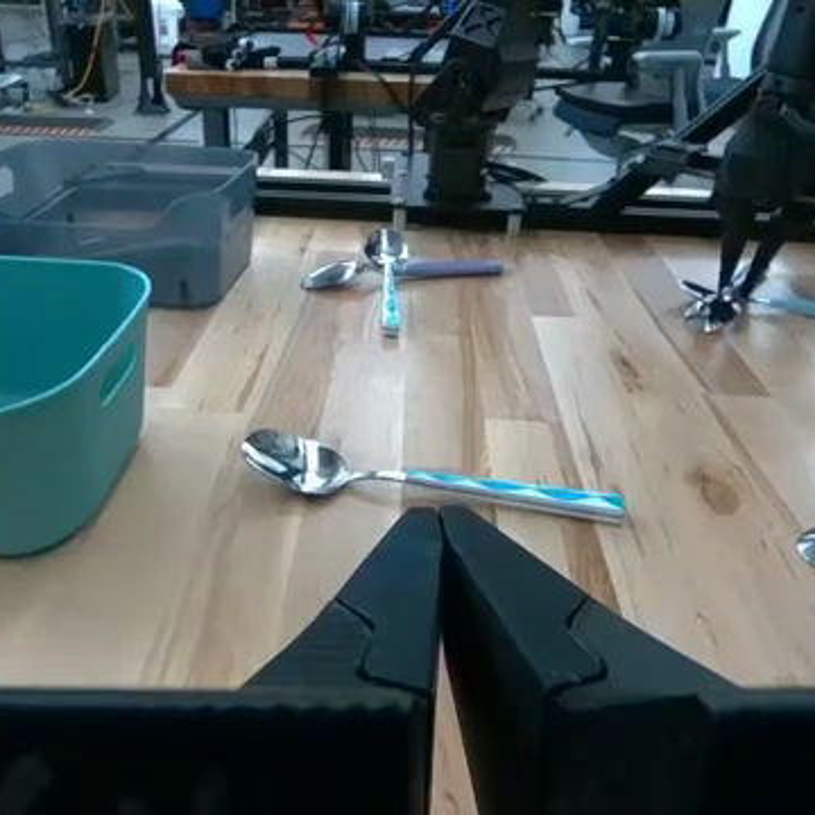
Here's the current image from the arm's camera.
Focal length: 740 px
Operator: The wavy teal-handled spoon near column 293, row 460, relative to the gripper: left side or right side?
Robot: left
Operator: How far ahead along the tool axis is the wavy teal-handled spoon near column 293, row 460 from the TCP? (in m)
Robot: 0.216 meters
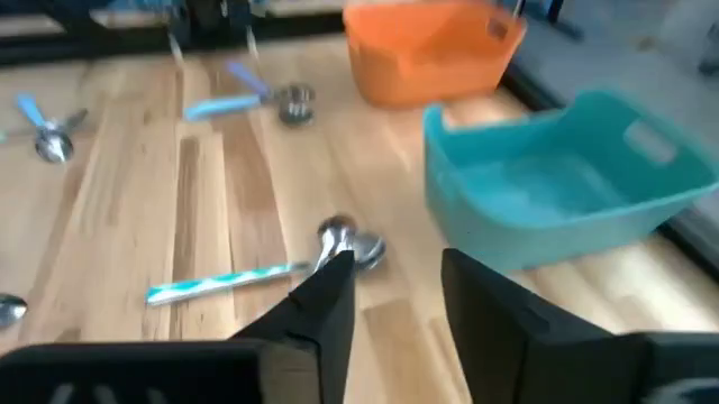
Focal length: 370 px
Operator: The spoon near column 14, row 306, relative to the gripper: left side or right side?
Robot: left
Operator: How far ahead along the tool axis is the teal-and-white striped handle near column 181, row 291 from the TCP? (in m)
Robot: 0.129 meters
